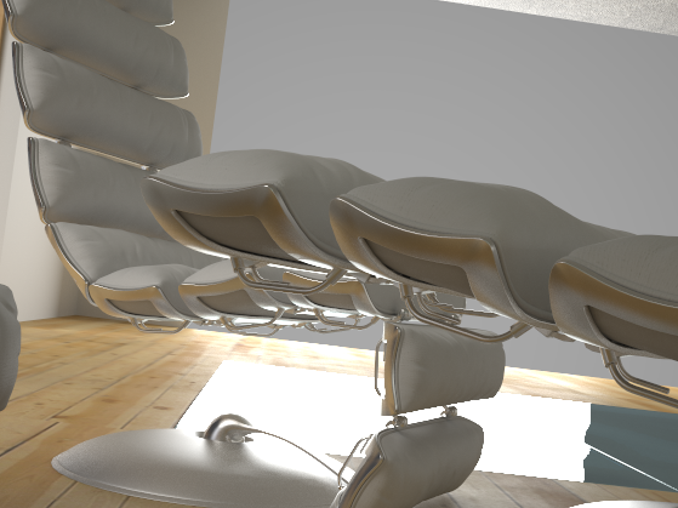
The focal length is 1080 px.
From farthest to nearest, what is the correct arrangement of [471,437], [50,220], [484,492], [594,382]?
[594,382] > [484,492] > [471,437] > [50,220]

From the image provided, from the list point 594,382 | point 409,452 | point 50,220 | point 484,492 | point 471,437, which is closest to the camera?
point 409,452

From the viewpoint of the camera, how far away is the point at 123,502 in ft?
5.04

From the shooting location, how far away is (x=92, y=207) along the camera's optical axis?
5.80 feet

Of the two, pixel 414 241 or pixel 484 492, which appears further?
pixel 484 492

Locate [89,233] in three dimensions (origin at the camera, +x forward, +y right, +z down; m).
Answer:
(1.69, -0.39, -0.03)

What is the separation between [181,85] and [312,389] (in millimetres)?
1732

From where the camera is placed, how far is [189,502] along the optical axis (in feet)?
5.16

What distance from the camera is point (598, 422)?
3.80m

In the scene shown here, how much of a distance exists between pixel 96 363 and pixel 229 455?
2.14m

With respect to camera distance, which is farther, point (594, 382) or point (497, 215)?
point (594, 382)

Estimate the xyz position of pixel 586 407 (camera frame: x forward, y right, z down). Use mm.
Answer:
(4427, 1028, 640)

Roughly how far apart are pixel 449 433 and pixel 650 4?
5.74 m

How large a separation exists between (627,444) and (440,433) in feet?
5.30

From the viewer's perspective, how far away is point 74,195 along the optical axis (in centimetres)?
172

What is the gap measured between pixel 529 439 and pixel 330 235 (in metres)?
2.32

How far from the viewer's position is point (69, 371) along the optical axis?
3333mm

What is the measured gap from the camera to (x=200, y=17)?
7313 millimetres

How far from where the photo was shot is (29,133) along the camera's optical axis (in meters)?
5.36

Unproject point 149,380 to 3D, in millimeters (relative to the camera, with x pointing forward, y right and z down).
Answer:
(3369, -589, 394)

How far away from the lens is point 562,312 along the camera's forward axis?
0.64 metres

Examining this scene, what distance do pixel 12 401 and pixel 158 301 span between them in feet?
3.36

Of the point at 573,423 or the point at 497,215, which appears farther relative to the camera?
the point at 573,423
